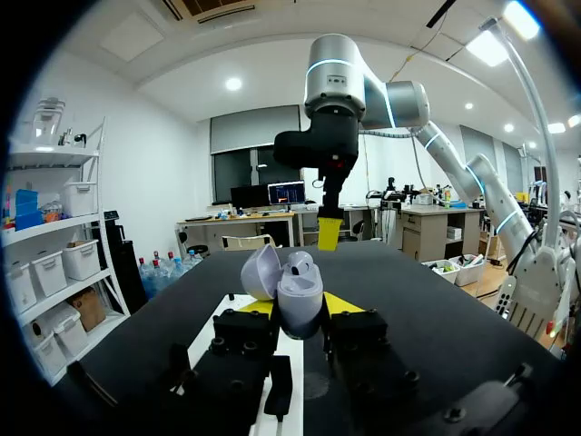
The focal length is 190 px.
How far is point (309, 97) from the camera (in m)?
0.230
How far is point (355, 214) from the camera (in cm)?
257.5
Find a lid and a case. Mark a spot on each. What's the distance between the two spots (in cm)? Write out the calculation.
Lid: pixel (260, 271), depth ~ 9.8 cm
Case: pixel (300, 295), depth ~ 9.3 cm
Offset across the image ~ 2.4 cm
Depth offset = 9.8 - 9.3 = 0.5 cm
Total distance = sqrt(offset across the image**2 + depth offset**2) = sqrt(2.4**2 + 0.5**2) = 2.5 cm
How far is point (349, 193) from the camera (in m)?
2.838
